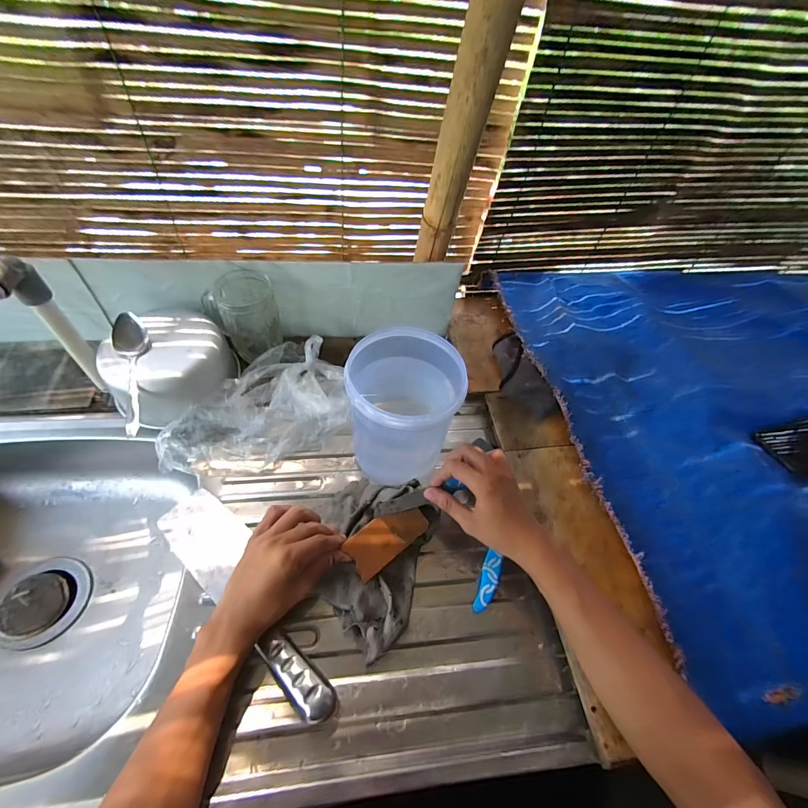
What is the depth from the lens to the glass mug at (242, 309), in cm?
56.0
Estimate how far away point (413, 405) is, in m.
0.411
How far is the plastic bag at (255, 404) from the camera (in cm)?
53.7
